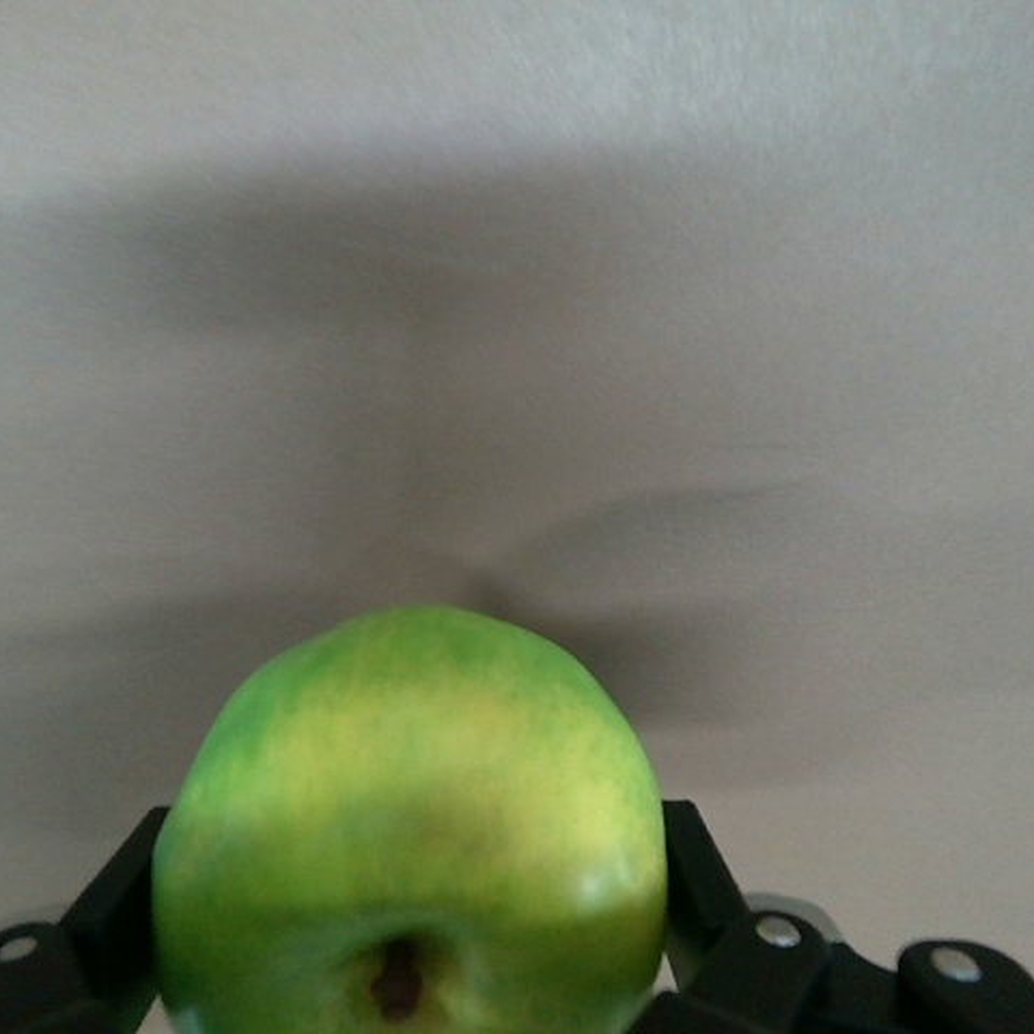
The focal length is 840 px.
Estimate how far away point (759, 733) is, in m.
0.21
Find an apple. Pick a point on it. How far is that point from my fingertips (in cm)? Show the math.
Where the fingertips would meet: at (424, 823), depth ≈ 16.4 cm
Apple: at (414, 839), depth ≈ 10.7 cm
Ahead = object depth - fingertip depth = 10.7 - 16.4 = -5.7 cm
Right of the fingertips ≈ 0.3 cm
Down from the fingertips ≈ -1.9 cm
Straight-line distance = √(ahead² + right² + down²) = √((-5.7)² + 0.3² + (-1.9)²) = 6.0 cm
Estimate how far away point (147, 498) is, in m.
0.19
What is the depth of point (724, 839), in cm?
22.1
